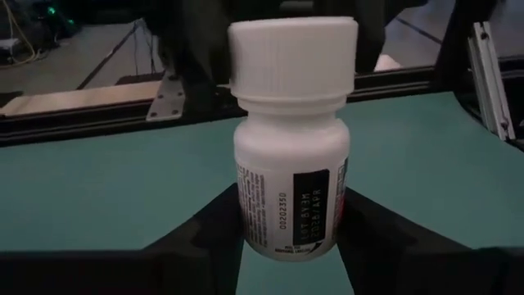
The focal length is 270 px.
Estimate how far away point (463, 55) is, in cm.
35.5
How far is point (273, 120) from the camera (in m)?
0.069
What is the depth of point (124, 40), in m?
3.396
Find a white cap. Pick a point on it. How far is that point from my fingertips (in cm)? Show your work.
Where the fingertips would meet: pixel (288, 196), depth ≈ 11.0 cm
White cap: pixel (293, 52), depth ≈ 6.1 cm
Forward = object depth - fingertip depth = 6.1 - 11.0 = -4.9 cm
Right of the fingertips ≈ -0.3 cm
Down from the fingertips ≈ -4.1 cm
Distance = √(forward² + right² + down²) = √((-4.9)² + (-0.3)² + (-4.1)²) = 6.4 cm
